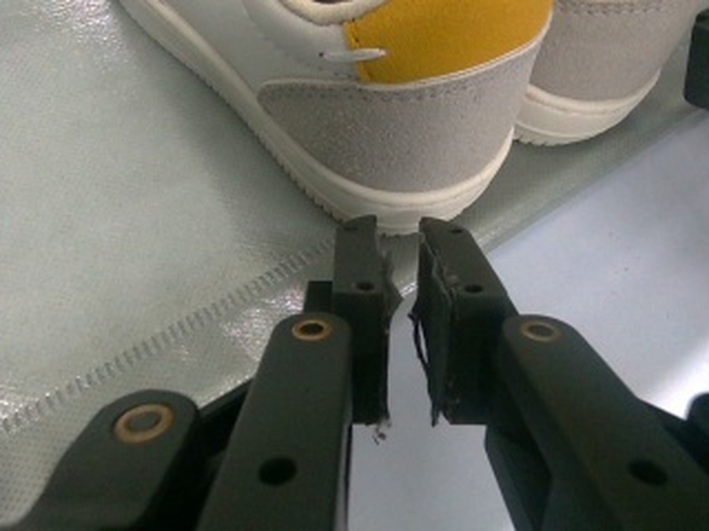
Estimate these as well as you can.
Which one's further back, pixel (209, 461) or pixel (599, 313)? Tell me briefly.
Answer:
In this photo, of pixel (209, 461) and pixel (599, 313), the more distant one is pixel (599, 313).
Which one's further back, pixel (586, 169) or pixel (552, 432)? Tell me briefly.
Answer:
In this photo, of pixel (586, 169) and pixel (552, 432), the more distant one is pixel (586, 169).
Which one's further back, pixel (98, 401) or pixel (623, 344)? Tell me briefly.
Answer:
In this photo, of pixel (98, 401) and pixel (623, 344), the more distant one is pixel (623, 344).
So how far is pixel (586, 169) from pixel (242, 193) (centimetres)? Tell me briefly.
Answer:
distance from pixel (586, 169) to pixel (242, 193) is roughly 10.7 cm
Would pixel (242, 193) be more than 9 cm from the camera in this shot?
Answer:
Yes
